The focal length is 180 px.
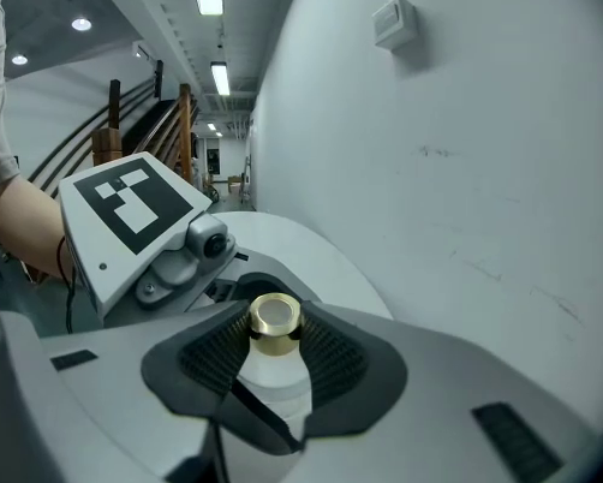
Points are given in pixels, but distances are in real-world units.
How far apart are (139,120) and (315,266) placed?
471.5 cm

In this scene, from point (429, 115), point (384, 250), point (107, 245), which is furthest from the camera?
point (384, 250)

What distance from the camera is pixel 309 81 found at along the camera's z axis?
65.1cm

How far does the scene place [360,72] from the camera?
1.183 feet

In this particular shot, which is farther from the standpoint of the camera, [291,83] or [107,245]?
[291,83]

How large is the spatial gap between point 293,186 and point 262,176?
1.398 meters

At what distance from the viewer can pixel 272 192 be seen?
5.704 ft

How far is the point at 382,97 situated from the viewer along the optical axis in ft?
1.072

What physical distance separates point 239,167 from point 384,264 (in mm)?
4338

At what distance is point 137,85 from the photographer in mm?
2087

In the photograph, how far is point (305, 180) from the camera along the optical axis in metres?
0.850

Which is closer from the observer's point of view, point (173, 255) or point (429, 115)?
point (173, 255)

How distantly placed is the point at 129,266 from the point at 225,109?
4.502m

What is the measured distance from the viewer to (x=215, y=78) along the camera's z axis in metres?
1.735

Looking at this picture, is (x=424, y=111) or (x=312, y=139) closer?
(x=424, y=111)

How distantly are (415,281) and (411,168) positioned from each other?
0.214 meters

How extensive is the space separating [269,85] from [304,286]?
214.7 cm

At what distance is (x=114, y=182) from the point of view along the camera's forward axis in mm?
82

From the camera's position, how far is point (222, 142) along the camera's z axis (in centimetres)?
365.4

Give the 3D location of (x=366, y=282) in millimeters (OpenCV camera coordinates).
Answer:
(164, 105, 456)

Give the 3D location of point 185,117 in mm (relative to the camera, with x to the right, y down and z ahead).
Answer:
(-1783, -1928, 2080)

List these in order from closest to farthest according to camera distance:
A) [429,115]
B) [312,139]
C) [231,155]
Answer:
1. [429,115]
2. [312,139]
3. [231,155]

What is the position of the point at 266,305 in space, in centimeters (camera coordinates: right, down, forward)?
(-2.2, 4.2, 11.5)
